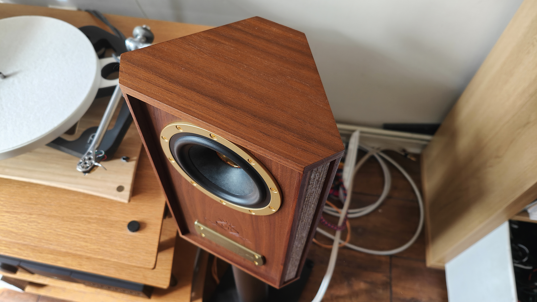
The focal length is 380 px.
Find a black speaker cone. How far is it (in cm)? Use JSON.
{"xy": [219, 170], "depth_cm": 51.0}
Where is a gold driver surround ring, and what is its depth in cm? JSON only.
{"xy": [236, 150], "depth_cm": 39.5}
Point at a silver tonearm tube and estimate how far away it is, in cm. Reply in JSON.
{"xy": [114, 101], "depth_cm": 63.7}
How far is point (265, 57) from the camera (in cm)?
43.1
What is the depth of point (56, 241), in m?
0.64
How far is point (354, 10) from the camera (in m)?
0.79
